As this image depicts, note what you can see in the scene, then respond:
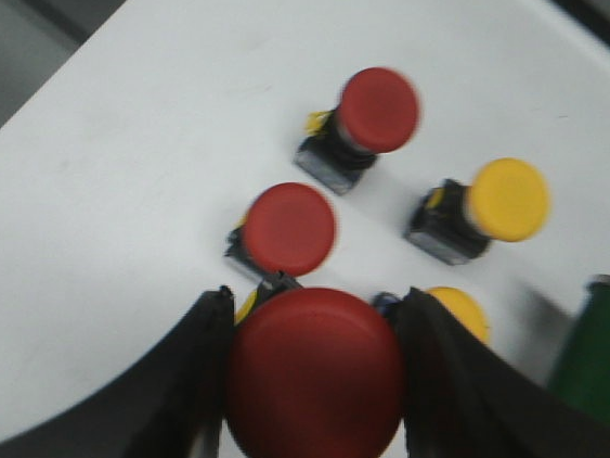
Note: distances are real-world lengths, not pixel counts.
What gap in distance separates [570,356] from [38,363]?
0.239 metres

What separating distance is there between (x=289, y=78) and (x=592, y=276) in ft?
0.705

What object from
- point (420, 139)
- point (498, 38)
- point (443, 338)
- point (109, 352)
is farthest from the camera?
point (498, 38)

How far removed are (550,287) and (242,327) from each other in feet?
0.843

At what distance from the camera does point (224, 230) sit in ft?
0.914

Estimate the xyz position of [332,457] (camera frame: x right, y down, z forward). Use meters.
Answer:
(0.005, 0.043, 0.103)

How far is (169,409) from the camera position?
0.069 meters

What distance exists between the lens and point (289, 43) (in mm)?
307

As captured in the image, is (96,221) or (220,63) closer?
(96,221)

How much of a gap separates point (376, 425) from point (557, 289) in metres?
0.249

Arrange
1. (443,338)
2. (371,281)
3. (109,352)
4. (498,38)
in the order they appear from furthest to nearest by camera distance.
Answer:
(498,38)
(371,281)
(109,352)
(443,338)

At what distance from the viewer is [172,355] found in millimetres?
85

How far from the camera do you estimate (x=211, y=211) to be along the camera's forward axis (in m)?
0.279

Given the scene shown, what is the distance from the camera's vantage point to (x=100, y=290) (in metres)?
0.260

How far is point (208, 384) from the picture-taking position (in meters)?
0.091

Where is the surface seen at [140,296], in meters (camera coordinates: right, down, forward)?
(-0.080, 0.033, 0.263)

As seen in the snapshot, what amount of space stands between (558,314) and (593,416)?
0.092 metres

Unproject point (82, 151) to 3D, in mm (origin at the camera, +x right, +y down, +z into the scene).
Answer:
(-111, -39, 270)

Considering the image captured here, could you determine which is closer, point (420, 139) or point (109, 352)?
point (109, 352)

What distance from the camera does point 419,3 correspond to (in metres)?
0.331

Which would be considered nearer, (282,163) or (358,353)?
(358,353)

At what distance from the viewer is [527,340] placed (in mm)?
304

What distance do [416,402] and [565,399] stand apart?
0.532ft
